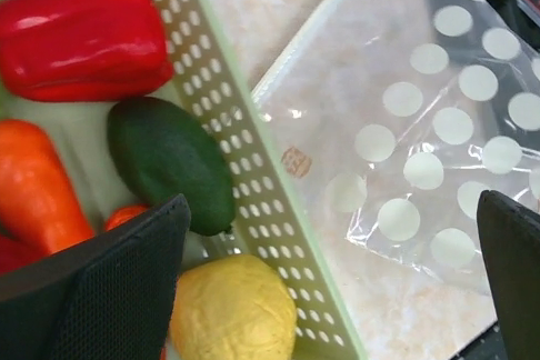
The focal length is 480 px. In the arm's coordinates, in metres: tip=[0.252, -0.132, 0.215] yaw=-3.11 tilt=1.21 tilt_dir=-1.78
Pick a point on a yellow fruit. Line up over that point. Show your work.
Yellow fruit: pixel (235, 307)
Where the gripper would land: (175, 239)
Offset right in the picture: about 0.018 m
Offset up in the picture: about -0.039 m
Picture right, in the arm's axes = (cos(yaw), sin(yaw)) = (cos(-3.11), sin(-3.11)) = (-1.000, -0.032)
Picture up, in the arm's axes = (-sin(yaw), cos(yaw)) = (0.032, -1.000)
Move = offset right * picture right + offset up * picture up = 0.018 * (-1.000, -0.032) + (-0.039) * (0.032, -1.000) = (-0.019, 0.038) m
Target = tip + move = (0.252, -0.132) + (-0.019, 0.038) = (0.233, -0.094) m
Distance to move = sqrt((-0.019)^2 + 0.038^2) = 0.042 m
Lined up before the move (within 0.02 m)? 0.042 >= 0.02, so no
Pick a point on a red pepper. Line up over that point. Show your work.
Red pepper: pixel (73, 32)
Where the gripper would land: (175, 239)
Offset right in the picture: about -0.077 m
Offset up in the picture: about 0.097 m
Picture right, in the arm's axes = (cos(yaw), sin(yaw)) = (cos(-3.11), sin(-3.11)) = (-1.000, -0.032)
Picture up, in the arm's axes = (-sin(yaw), cos(yaw)) = (0.032, -1.000)
Move = offset right * picture right + offset up * picture up = -0.077 * (-1.000, -0.032) + 0.097 * (0.032, -1.000) = (0.080, -0.095) m
Target = tip + move = (0.252, -0.132) + (0.080, -0.095) = (0.332, -0.227) m
Distance to move = sqrt(0.080^2 + (-0.095)^2) = 0.124 m
Lined up before the move (within 0.02 m)? 0.124 >= 0.02, so no
